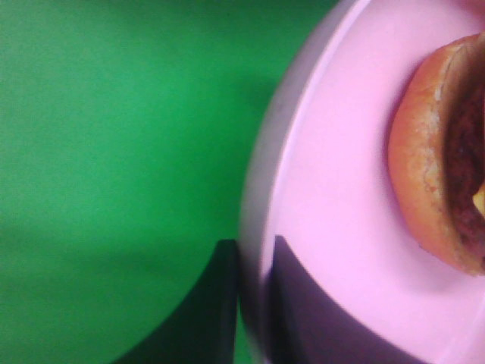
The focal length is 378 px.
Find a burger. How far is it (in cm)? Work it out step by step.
Pixel: (436, 173)
Opposite edges: (436, 51), (436, 255)
Span in the image = 255 - 51 = 204 px
Real span ≈ 8.7 cm
Distance from the camera = focal length · real span / span in the image = 378 · 8.7 / 204 = 16.1 cm
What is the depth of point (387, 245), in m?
0.171
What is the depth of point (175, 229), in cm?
24.0
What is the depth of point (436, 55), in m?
0.159
